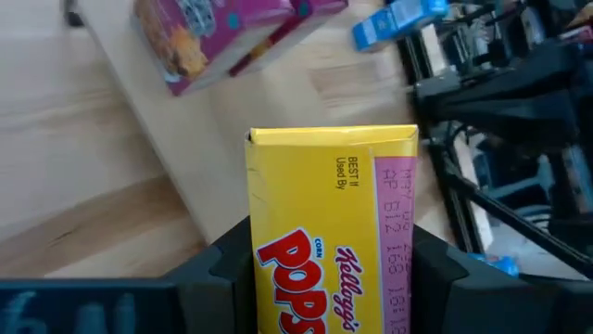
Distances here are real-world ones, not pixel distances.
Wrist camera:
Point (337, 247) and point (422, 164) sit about 56.1 cm from each other.
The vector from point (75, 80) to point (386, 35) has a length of 40.9 cm.
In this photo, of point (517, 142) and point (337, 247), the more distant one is point (517, 142).
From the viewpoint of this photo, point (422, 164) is 58.0 cm away.
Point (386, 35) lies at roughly 46.2 cm from the camera.
